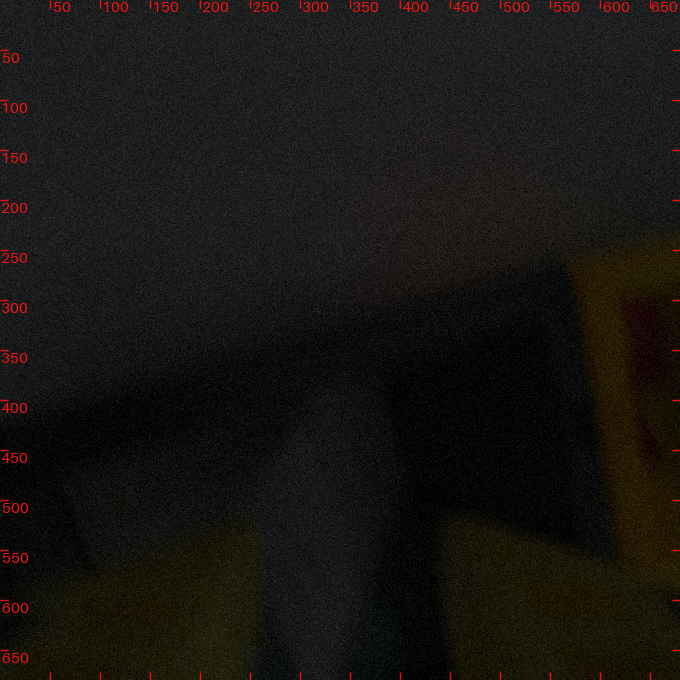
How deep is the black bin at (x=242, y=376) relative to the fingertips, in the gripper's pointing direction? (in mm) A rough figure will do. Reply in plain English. Along the tool axis, the black bin at (x=242, y=376) sits beyond the tool tip by 7 mm.
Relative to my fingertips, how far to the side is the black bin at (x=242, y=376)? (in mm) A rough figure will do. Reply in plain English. I need to move sideways to line up with the black bin at (x=242, y=376), and the move is 17 mm left.
